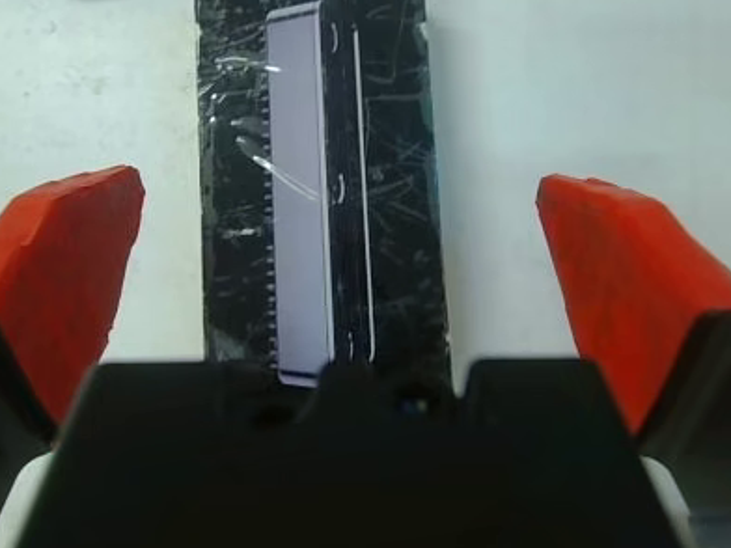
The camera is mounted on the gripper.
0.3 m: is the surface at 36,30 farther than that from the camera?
no
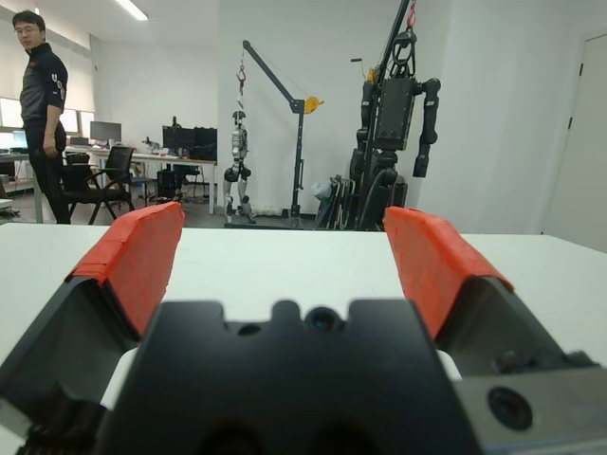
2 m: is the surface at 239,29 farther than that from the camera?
yes
